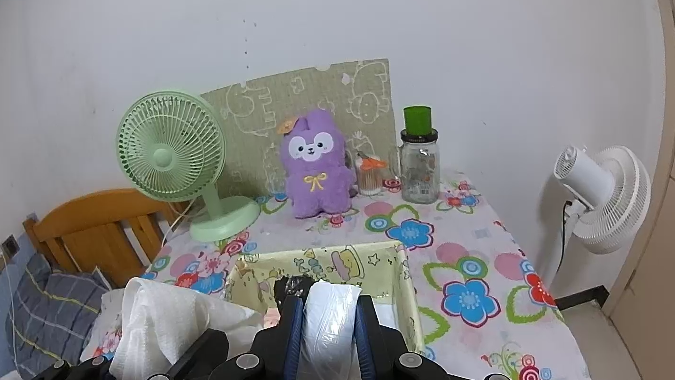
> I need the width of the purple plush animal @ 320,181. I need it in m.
Approx. 0.120 m
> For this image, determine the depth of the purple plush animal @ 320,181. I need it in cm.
Approx. 55.4 cm
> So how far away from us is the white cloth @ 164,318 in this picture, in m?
Approx. 0.100 m
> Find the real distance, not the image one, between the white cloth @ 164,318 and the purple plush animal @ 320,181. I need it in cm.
Approx. 47.5 cm
